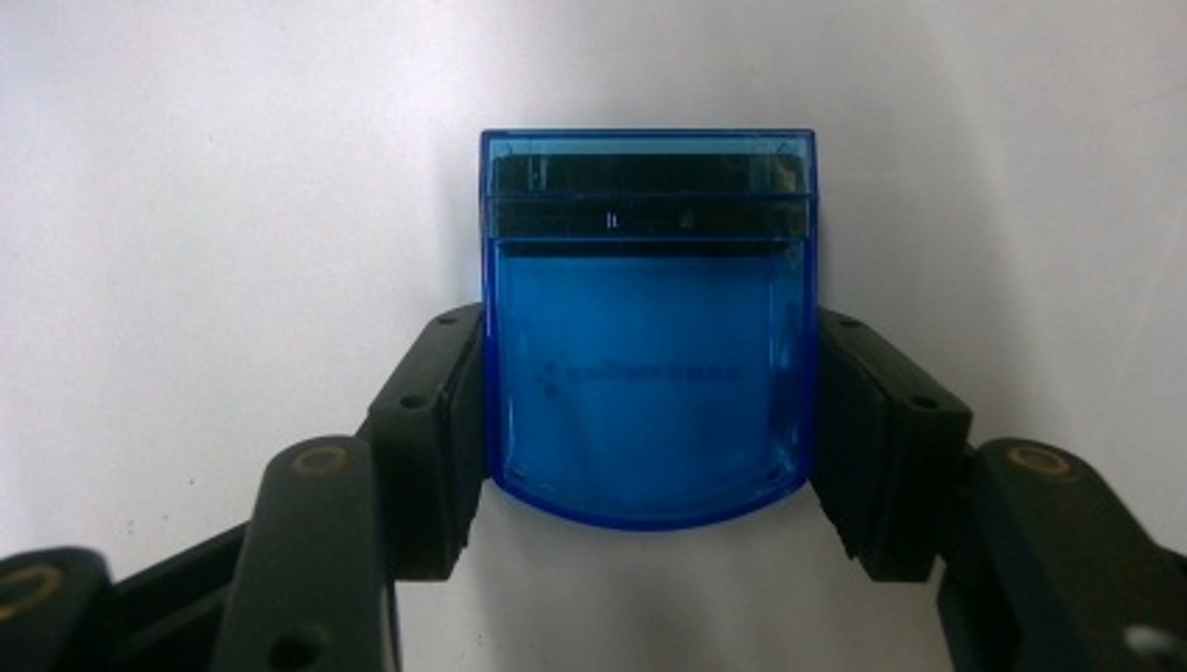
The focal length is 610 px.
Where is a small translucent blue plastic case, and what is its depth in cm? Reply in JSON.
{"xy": [648, 228], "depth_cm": 8.2}
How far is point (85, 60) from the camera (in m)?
0.11
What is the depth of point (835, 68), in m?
0.11
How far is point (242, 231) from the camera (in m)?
0.11
